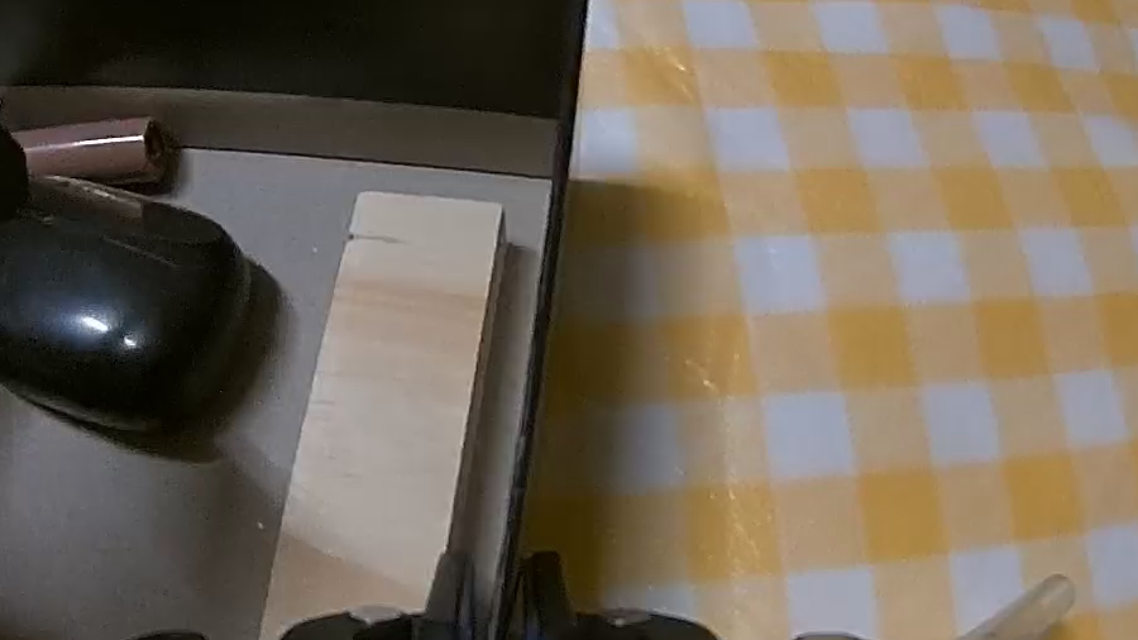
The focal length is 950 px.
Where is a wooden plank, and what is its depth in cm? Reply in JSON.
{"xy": [374, 488], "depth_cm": 17.4}
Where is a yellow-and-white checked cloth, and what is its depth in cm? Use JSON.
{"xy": [965, 259], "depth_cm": 20.9}
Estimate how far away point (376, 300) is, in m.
0.190
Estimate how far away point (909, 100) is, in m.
0.227
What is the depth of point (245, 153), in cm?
22.1
